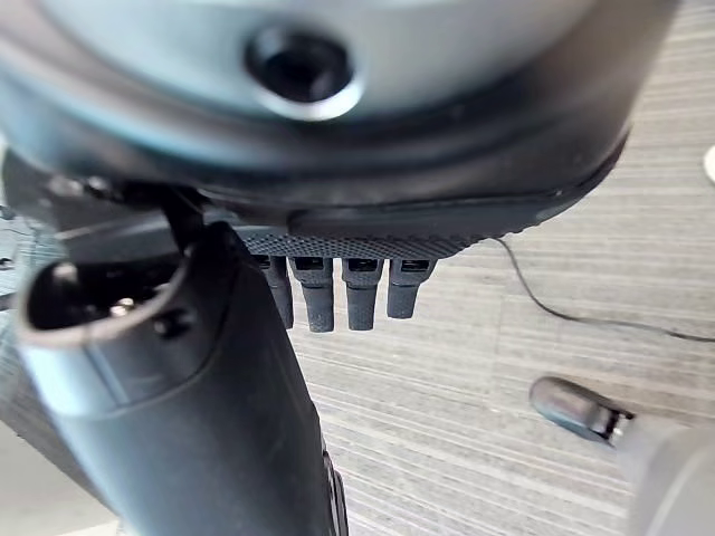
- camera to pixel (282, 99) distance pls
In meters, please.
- I'd say 0.046 m.
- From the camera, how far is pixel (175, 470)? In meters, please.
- 0.052 m from the camera.
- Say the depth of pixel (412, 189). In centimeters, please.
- Somewhere near 6.0 cm.
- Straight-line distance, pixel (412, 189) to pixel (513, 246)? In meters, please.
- Close to 0.653 m.
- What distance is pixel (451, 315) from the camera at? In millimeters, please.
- Pixel (451, 315) sits about 685 mm away.
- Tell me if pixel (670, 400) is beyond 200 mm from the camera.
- Yes
